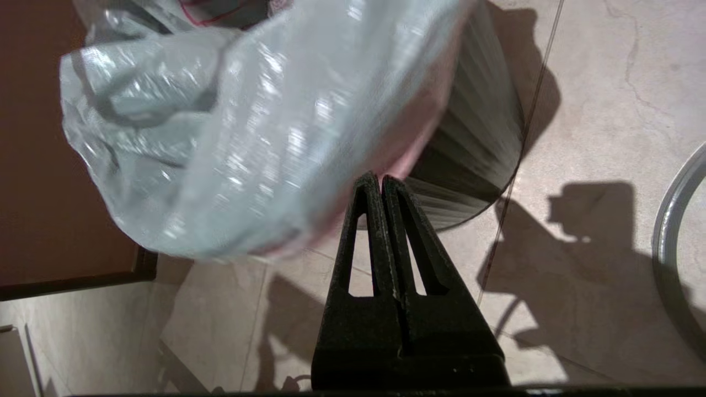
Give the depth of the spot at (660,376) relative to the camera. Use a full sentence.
Along the camera's viewing axis, the spot at (660,376) is 28.5 cm out.
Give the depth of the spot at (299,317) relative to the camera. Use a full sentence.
Along the camera's viewing axis, the spot at (299,317) is 49.7 cm out.
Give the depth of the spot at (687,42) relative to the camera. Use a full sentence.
Along the camera's viewing axis, the spot at (687,42) is 28.3 cm out.
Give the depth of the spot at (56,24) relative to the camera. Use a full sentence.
Along the camera's viewing axis, the spot at (56,24) is 53.0 cm out.
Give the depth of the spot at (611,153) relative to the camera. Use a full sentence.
Along the camera's viewing axis, the spot at (611,153) is 30.7 cm out.
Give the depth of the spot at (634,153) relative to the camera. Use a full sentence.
Along the camera's viewing axis, the spot at (634,153) is 29.8 cm out.
